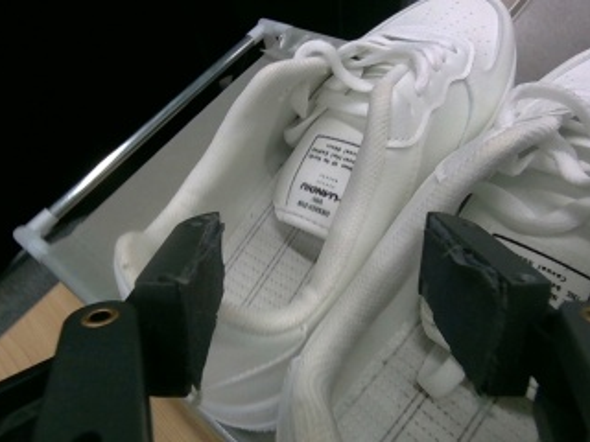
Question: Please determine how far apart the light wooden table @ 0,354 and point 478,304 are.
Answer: 53.0 cm.

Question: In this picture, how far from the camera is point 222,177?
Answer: 17.2 cm.

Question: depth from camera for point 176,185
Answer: 28.7 cm.

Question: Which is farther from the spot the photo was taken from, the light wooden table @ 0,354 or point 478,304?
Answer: The light wooden table @ 0,354.

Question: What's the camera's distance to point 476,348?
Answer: 7.7 cm.

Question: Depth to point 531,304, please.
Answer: 6.9 cm.

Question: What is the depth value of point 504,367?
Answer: 7.2 cm.

